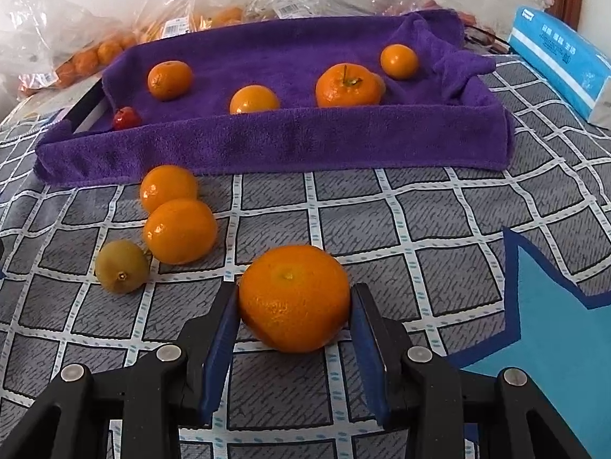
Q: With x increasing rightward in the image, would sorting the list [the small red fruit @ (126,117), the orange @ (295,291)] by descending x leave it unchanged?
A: no
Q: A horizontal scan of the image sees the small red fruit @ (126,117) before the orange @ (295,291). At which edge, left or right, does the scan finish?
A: right
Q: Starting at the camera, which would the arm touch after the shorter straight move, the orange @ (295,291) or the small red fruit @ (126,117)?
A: the orange
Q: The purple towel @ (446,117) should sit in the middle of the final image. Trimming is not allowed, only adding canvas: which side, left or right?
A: right
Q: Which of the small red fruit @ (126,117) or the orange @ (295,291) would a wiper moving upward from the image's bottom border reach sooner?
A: the orange
